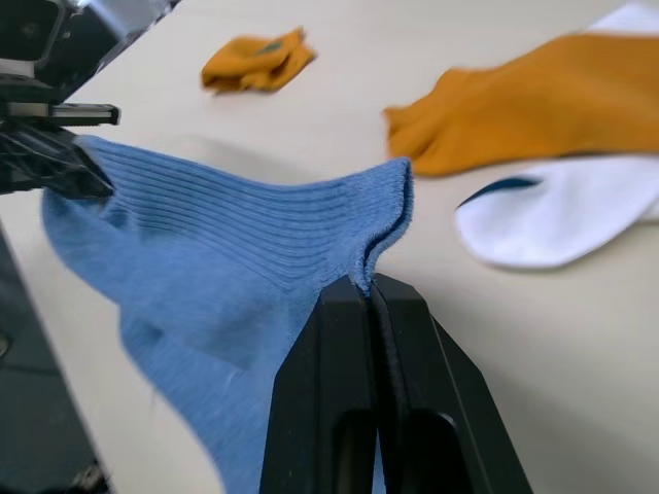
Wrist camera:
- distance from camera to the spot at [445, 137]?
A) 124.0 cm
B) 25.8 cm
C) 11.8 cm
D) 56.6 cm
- B
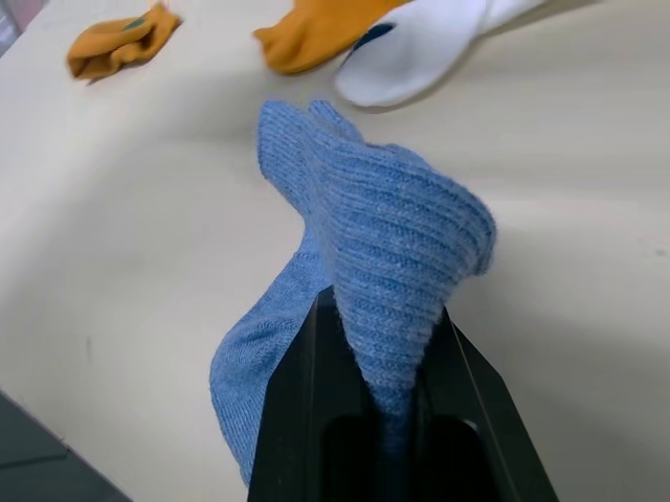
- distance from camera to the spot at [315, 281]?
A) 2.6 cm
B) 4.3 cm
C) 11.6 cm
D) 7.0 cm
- C
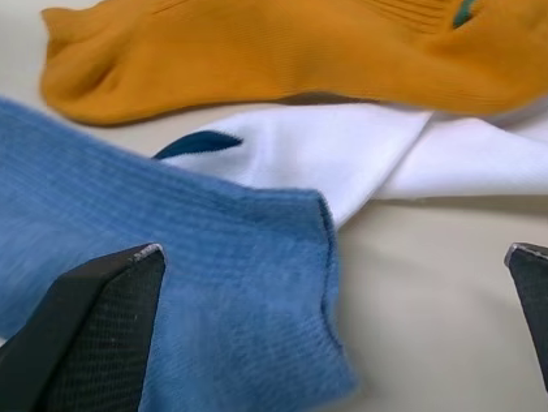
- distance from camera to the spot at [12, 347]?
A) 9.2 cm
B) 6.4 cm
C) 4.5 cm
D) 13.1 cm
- B
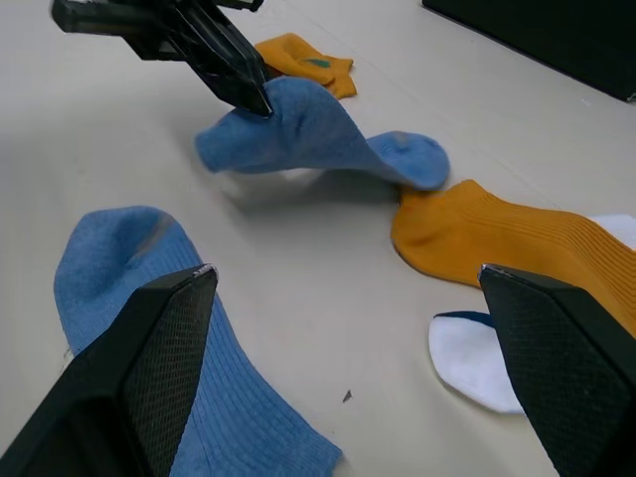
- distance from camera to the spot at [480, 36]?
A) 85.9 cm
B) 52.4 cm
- B
